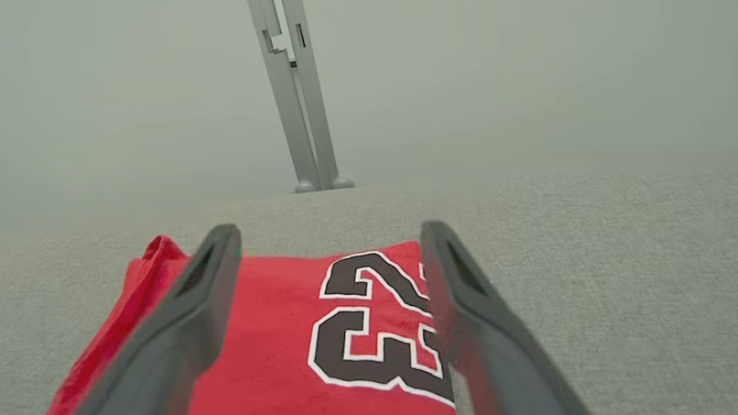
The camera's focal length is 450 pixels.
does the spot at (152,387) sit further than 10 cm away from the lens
No.
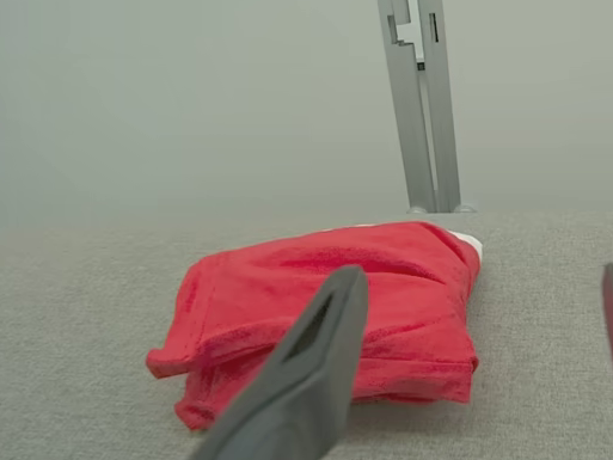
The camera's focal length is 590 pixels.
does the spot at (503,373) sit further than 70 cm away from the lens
No.
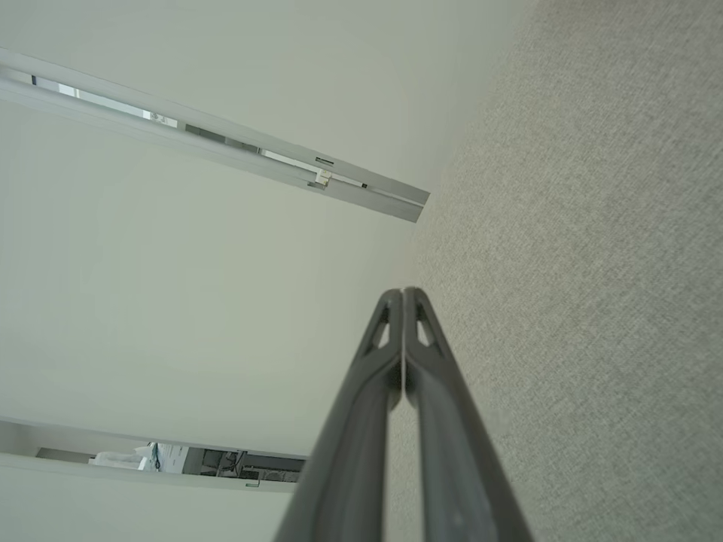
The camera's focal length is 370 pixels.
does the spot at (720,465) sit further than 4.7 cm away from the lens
Yes.
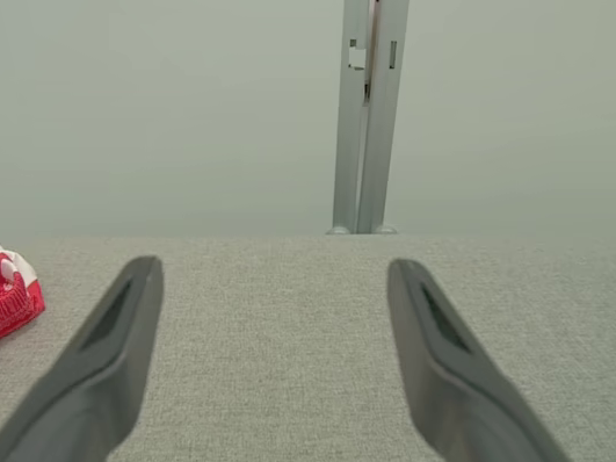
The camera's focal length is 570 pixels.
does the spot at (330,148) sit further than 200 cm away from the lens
No.
